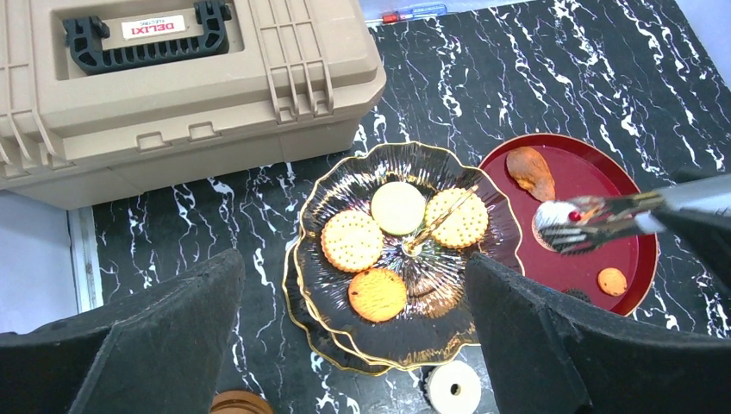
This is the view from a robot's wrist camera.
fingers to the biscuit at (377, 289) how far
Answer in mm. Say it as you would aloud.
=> One hundred thirty-six millimetres.
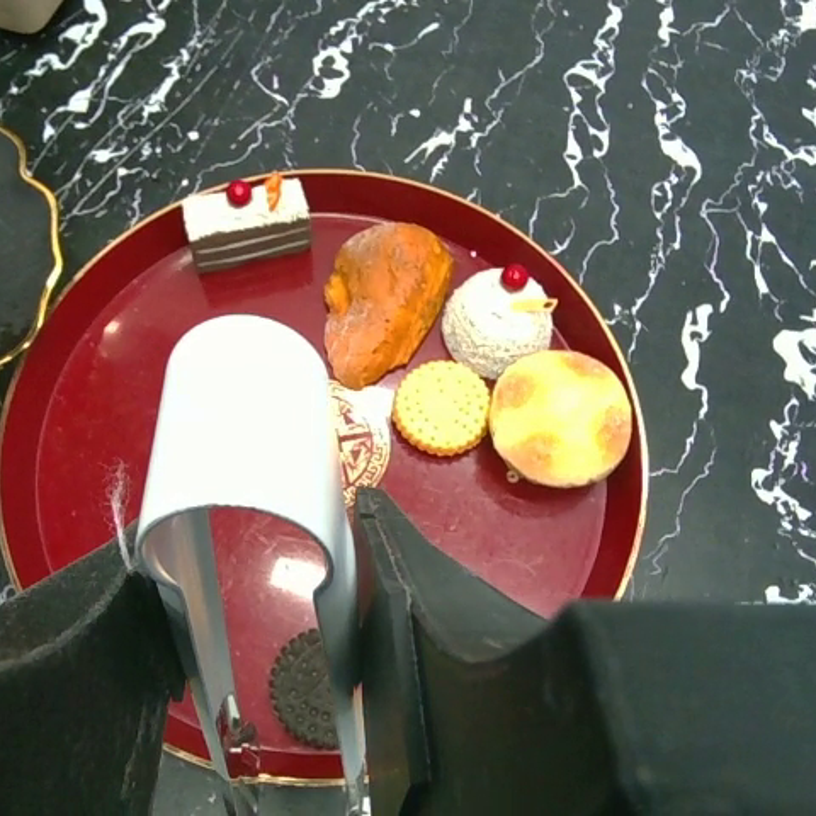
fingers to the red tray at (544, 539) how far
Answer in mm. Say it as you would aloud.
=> Two hundred thirty-two millimetres.
